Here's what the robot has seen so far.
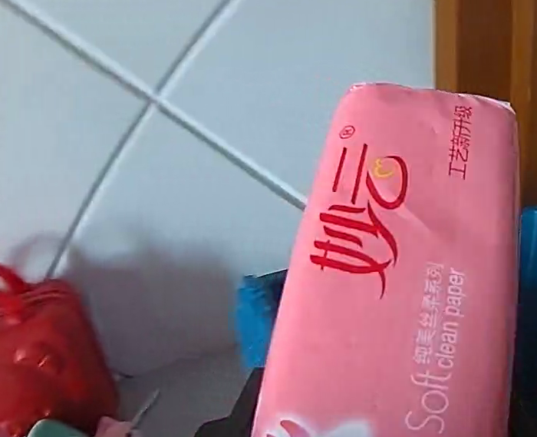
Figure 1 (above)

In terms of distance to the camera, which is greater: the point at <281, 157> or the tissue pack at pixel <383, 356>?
point at <281, 157>

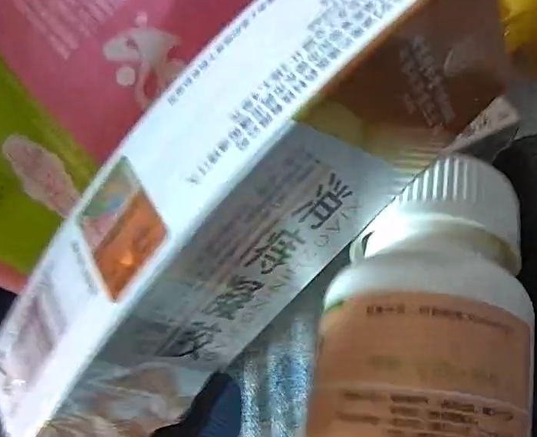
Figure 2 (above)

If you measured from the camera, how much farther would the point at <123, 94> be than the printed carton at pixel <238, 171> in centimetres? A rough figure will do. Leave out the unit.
4

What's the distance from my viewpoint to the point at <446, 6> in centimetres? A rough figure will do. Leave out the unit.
7

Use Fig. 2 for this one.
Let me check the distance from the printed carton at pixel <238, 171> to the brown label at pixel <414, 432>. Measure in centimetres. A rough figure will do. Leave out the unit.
6

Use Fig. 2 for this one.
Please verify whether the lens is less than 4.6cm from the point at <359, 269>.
No

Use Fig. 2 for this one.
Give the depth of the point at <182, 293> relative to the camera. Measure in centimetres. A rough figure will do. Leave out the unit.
9

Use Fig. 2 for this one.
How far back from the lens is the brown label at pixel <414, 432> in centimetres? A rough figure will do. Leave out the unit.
8

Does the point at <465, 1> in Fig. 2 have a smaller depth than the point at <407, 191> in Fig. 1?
Yes

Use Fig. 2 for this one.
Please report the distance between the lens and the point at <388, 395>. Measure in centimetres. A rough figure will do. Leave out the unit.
8

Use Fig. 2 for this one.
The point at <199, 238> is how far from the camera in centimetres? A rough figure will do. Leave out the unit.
8

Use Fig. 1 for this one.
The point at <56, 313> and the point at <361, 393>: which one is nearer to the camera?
point at <361, 393>

